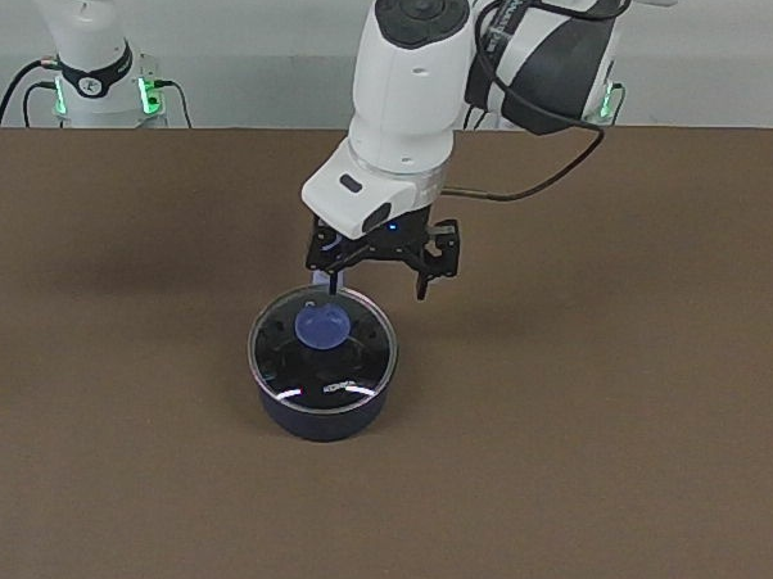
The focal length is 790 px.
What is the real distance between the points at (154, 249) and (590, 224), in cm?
62.1
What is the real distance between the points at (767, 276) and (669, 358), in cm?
21.6
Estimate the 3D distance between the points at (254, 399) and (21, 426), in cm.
27.9
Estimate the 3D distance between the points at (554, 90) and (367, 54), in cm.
14.8
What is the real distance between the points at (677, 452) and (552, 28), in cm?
56.4
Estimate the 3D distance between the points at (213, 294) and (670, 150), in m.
0.733
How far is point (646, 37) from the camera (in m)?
1.897
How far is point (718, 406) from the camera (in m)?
0.964
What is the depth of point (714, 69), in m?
1.979
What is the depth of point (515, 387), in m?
0.981
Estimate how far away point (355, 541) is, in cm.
86.4
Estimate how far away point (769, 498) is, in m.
0.898
